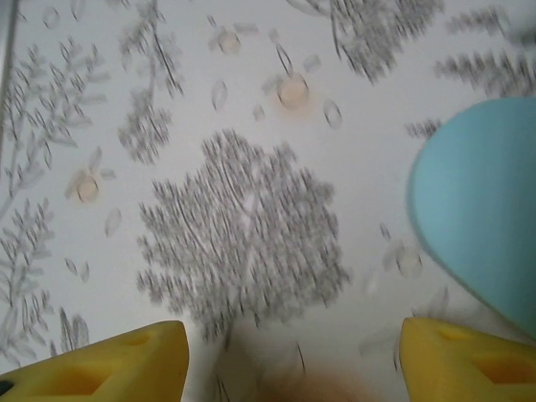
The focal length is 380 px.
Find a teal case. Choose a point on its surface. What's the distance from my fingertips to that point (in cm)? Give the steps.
Where the fingertips would meet: at (294, 337), depth ≈ 9.3 cm
Teal case: at (501, 197), depth ≈ 9.5 cm
Forward = object depth - fingertip depth = 9.5 - 9.3 = 0.2 cm
Right of the fingertips ≈ 5.3 cm
Down from the fingertips ≈ -3.5 cm
Total distance = √(forward² + right² + down²) = √(0.2² + 5.3² + (-3.5)²) = 6.4 cm
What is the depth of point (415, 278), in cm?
9.8
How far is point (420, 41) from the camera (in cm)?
10.3
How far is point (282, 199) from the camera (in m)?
0.106
